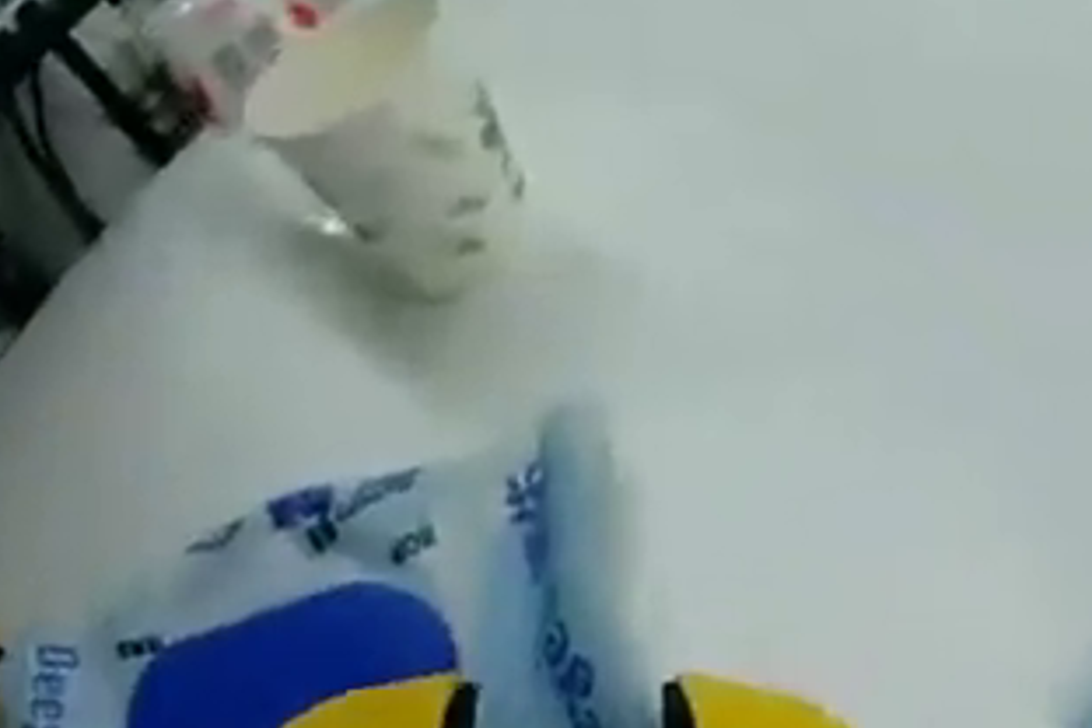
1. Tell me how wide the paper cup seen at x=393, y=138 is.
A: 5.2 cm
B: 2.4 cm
A
